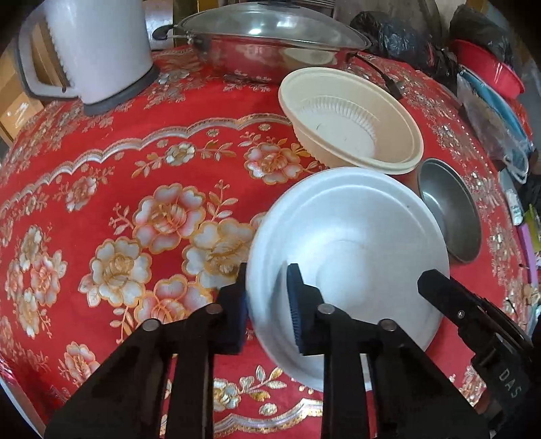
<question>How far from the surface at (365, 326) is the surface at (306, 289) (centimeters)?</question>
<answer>About 3.3cm</answer>
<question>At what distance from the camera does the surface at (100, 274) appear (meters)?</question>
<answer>About 0.122m</answer>
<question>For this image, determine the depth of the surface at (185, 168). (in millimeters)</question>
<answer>About 165mm</answer>
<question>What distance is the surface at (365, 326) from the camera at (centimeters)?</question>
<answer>About 6.9cm</answer>
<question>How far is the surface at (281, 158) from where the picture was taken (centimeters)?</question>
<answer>About 17.8cm</answer>
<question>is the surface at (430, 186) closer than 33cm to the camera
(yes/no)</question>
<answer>Yes</answer>
